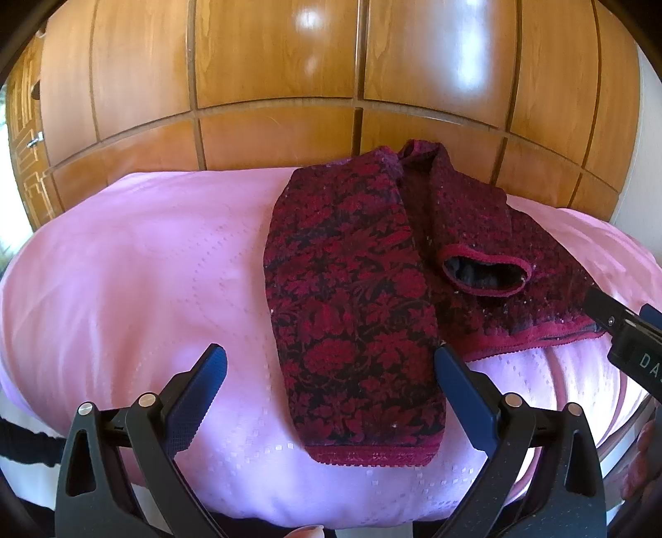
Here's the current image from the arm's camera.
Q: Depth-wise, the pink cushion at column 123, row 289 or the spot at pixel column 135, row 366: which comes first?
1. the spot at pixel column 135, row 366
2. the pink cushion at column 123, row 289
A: 1. the spot at pixel column 135, row 366
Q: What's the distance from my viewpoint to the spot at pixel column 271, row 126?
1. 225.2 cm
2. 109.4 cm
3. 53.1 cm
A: 3. 53.1 cm
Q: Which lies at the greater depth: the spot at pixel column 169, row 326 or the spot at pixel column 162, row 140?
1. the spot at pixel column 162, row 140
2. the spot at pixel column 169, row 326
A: 1. the spot at pixel column 162, row 140
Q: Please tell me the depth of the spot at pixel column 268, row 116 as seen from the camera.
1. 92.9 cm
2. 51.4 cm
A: 2. 51.4 cm
